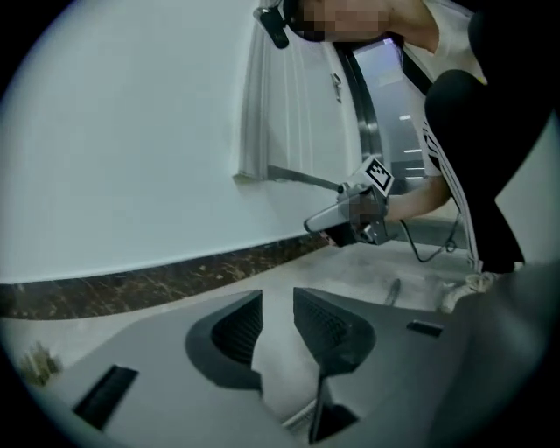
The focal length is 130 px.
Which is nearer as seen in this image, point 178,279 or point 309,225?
point 309,225

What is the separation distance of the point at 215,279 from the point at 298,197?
1.454 ft

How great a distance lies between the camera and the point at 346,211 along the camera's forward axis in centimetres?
19.3

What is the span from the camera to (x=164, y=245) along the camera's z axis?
0.783ft

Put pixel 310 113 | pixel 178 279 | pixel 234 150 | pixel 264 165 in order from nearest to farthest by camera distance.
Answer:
pixel 178 279, pixel 234 150, pixel 264 165, pixel 310 113

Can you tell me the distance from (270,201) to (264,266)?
22.8cm

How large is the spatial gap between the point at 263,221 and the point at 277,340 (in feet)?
1.110

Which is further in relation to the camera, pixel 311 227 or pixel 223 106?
pixel 223 106

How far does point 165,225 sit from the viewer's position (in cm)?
24.1

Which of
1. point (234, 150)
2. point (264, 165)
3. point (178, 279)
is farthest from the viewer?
point (264, 165)

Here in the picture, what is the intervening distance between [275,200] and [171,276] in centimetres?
39.0

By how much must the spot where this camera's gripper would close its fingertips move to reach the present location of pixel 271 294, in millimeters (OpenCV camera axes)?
(-32, 135, 218)

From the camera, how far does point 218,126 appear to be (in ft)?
0.970

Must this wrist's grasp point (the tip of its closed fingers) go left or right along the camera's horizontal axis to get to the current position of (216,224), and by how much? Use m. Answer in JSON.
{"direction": "left", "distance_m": 0.178}

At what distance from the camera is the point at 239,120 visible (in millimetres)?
319

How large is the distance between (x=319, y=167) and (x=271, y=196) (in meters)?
0.374

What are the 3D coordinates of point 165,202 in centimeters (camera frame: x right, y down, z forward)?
(-25.7, -4.8, 23.9)

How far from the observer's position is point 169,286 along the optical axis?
0.781ft

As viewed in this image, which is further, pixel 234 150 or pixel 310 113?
pixel 310 113

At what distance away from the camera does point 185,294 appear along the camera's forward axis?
0.267m

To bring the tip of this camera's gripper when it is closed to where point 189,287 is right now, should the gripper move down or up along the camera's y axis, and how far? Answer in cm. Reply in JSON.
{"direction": "down", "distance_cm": 10.6}

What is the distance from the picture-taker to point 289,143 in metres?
0.505

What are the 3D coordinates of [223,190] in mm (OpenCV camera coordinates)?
(-156, -92, 339)

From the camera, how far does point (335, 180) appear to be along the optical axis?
77.6cm

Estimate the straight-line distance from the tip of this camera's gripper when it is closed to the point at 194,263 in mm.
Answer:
287

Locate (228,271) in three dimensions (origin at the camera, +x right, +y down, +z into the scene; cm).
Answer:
(-14.7, 13.5, 34.8)

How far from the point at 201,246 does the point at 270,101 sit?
0.578m
